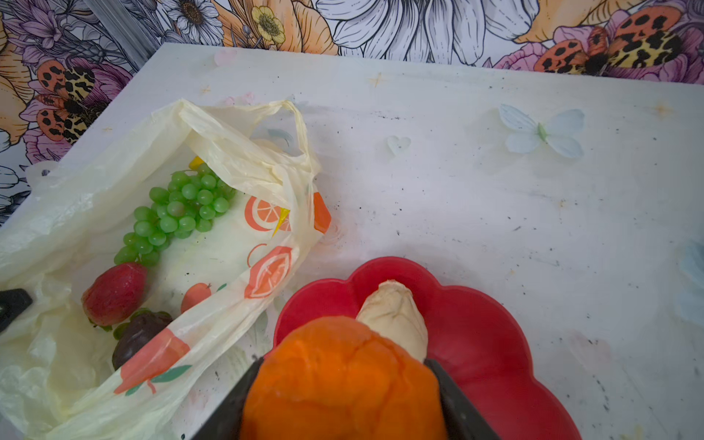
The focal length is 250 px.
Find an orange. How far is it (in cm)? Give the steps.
Location: (341, 385)
Edge pixels: (256, 378), (435, 378)
Span in pixels = 435 - 256 = 179 px
Actual span ≈ 5.4 cm
Depth = focal length * actual span / span in pixels = 250 * 5.4 / 179 = 7.5 cm
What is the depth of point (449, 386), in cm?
7.6
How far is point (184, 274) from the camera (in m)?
0.322
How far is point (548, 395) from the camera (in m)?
0.181
